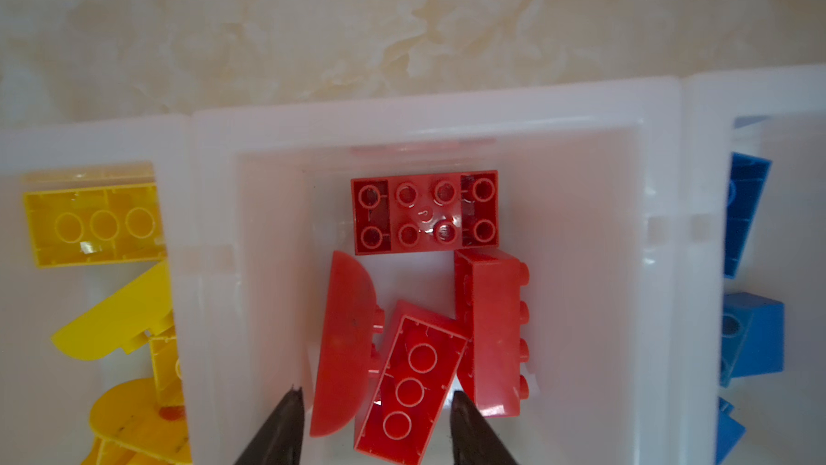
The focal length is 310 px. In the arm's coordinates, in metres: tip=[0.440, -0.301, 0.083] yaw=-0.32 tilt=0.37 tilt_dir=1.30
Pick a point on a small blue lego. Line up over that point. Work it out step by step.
Small blue lego: pixel (731, 431)
Where the gripper would land: (376, 330)
Offset right in the picture: about 0.148 m
Offset up in the picture: about -0.033 m
Picture right, in the arm's axes = (cos(yaw), sin(yaw)) = (cos(-0.32), sin(-0.32)) = (0.949, -0.315)
Picture up, in the arm's axes = (-sin(yaw), cos(yaw)) = (0.315, 0.949)
Move = offset right * picture right + offset up * picture up = 0.148 * (0.949, -0.315) + (-0.033) * (0.315, 0.949) = (0.130, -0.078) m
New position = tip + move = (0.440, -0.301) + (0.130, -0.078) = (0.570, -0.379) m
Distance to move = sqrt(0.130^2 + (-0.078)^2) = 0.152 m
Already lined up (within 0.02 m)? 0.152 >= 0.02, so no
